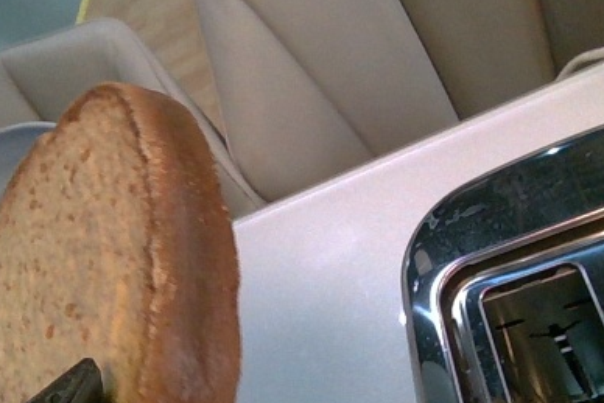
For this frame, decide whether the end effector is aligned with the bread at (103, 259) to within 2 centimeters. No.
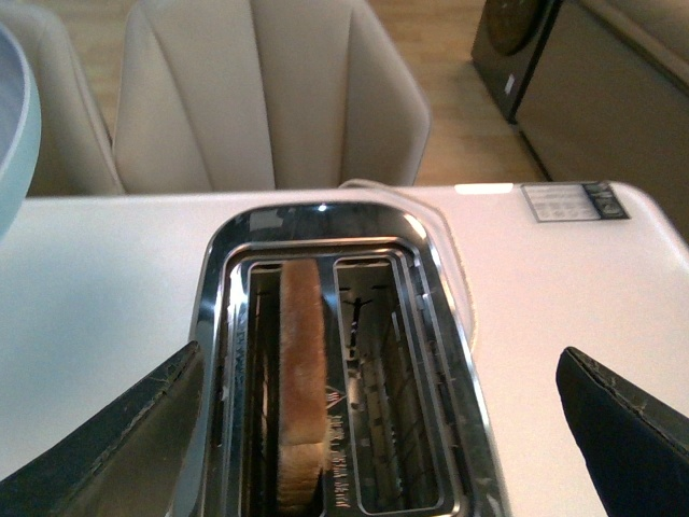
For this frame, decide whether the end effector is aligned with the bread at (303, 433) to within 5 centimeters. No.
